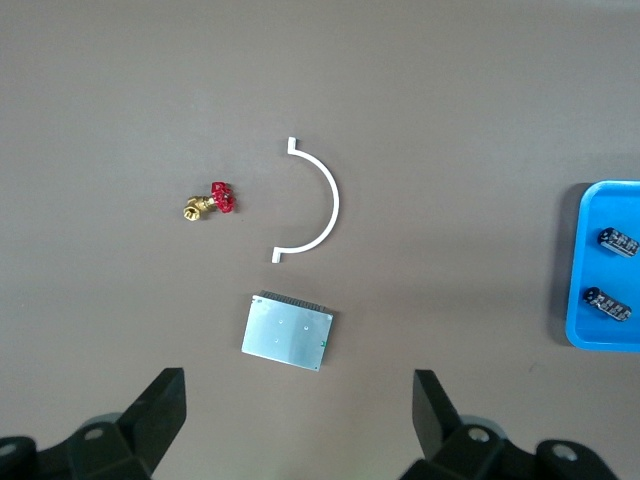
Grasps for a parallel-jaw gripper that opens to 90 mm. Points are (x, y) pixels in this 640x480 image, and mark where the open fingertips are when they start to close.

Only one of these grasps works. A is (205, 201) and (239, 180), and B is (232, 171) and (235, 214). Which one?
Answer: A

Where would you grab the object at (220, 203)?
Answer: [[215, 173], [235, 218]]

